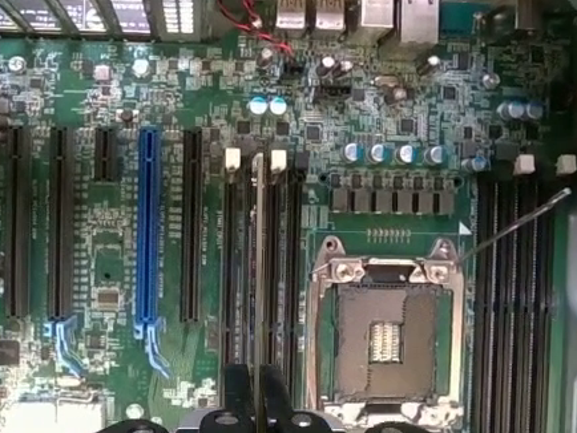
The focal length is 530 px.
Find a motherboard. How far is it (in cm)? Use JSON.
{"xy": [107, 280], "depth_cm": 25.1}
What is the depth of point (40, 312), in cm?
25.0
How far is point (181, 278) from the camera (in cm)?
24.5
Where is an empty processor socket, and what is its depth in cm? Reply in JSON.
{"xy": [394, 335], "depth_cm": 25.4}
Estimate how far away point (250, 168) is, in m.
0.249
